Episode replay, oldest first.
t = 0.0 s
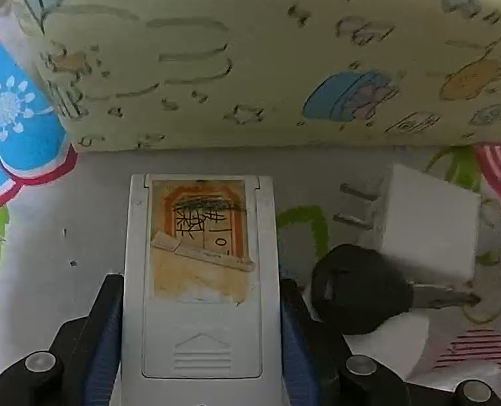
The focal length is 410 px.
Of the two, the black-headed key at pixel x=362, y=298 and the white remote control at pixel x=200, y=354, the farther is the black-headed key.
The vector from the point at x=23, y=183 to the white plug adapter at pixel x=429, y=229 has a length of 16 centimetres.
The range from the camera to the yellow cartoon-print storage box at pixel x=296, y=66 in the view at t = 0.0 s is 10 centimetres.
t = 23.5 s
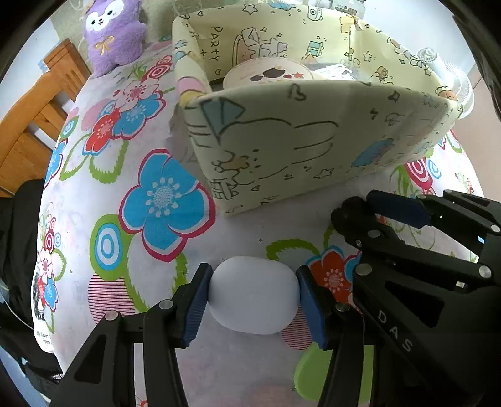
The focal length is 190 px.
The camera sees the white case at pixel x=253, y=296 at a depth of 10 centimetres.
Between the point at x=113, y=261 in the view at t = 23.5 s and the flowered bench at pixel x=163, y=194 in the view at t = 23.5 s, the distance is 7 centimetres.
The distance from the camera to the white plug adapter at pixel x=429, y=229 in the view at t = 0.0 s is 15 centimetres.
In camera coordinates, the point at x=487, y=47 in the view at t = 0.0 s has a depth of 10 centimetres.
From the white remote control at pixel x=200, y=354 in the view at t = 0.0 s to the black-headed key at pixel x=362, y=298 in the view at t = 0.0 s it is 6 centimetres.
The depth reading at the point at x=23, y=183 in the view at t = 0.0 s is 15 centimetres.
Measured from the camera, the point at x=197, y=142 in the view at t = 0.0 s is 14 centimetres away.
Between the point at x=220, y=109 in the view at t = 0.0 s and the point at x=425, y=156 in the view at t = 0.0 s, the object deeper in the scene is the point at x=425, y=156 in the view at t = 0.0 s.
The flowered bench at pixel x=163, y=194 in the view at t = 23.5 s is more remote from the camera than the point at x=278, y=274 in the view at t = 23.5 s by 3 centimetres.
